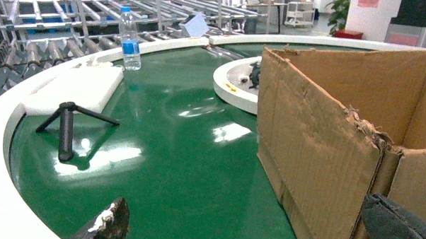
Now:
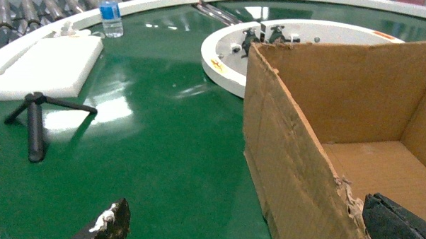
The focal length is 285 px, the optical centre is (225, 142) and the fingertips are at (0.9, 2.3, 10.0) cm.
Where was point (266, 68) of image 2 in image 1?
[278, 61]
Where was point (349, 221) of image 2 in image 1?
[358, 136]
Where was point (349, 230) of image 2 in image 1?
[359, 143]
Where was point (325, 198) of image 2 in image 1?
[337, 132]
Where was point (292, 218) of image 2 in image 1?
[308, 175]
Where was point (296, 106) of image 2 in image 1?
[307, 77]
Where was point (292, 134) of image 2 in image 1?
[305, 102]
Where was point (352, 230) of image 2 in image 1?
[361, 140]
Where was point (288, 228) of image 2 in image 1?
[305, 188]
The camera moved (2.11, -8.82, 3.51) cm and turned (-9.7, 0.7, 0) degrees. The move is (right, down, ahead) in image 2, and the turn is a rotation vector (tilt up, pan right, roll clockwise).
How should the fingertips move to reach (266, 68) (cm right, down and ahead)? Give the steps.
Same point in image 1: (278, 61)
Lens distortion: small
With the camera's turn undone = (278, 61) rotated by (9.7, -0.7, 0) degrees = (278, 6)
Parallax in y = 6 − 68 = -62 px
Pixels from centre = 6 − 142 = -136 px
Depth = (focal length × move down − pixels from centre × move ahead) ÷ parallax = (285 × (-8.82) − (-136) × 3.51) ÷ (-62) = (-2513.7 − (-477.36)) ÷ (-62) = -2036.34 ÷ (-62) = 32.8 cm
Right of the camera = (x − centre x) × depth ÷ focal length = (266 − 225) × 32.8 ÷ 285 = 4.7 cm
Down from the camera = (y − centre y) × depth ÷ focal length = (68 − 142) × 32.8 ÷ 285 = -8.5 cm
Offset = (right, down, depth) − fingertips = (4.7, -8.5, 32.8) − (0.9, 2.3, 10.0) = (3.8, -10.8, 22.8) cm
Between the fingers? no
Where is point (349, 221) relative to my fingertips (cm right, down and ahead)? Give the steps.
Same point in image 1: (358, 136)
Lens distortion: small
With the camera's turn undone = (358, 136) rotated by (9.7, -0.7, 0) degrees = (356, 87)
Parallax in y = 87 − 221 = -134 px
Pixels from centre = 87 − 142 = -55 px
Depth = (focal length × move down − pixels from centre × move ahead) ÷ parallax = (285 × (-8.82) − (-55) × 3.51) ÷ (-134) = (-2513.7 − (-193.05)) ÷ (-134) = -2320.65 ÷ (-134) = 17.3 cm
Right of the camera = (x − centre x) × depth ÷ focal length = (349 − 225) × 17.3 ÷ 285 = 7.5 cm
Down from the camera = (y − centre y) × depth ÷ focal length = (221 − 142) × 17.3 ÷ 285 = 4.8 cm
Offset = (right, down, depth) − fingertips = (7.5, 4.8, 17.3) − (0.9, 2.3, 10.0) = (6.6, 2.5, 7.3) cm
Between the fingers? no
